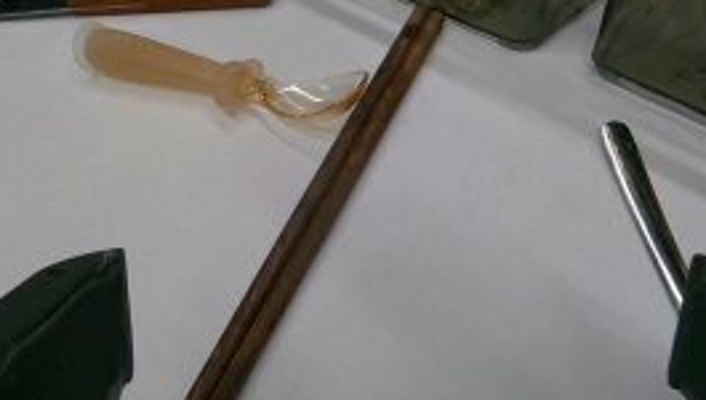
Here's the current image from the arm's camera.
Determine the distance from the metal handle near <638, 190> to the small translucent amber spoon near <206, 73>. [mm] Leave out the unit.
155
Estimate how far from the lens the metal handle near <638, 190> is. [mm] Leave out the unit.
177
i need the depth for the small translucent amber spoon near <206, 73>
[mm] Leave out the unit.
221
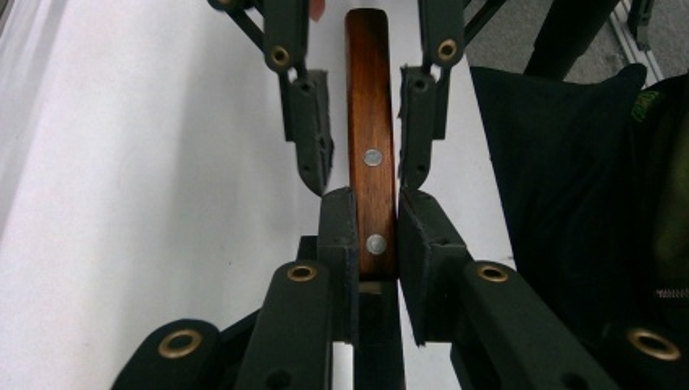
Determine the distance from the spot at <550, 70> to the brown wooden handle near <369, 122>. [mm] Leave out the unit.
425
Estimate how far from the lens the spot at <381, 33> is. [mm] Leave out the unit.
109
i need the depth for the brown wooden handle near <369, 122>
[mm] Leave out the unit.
100
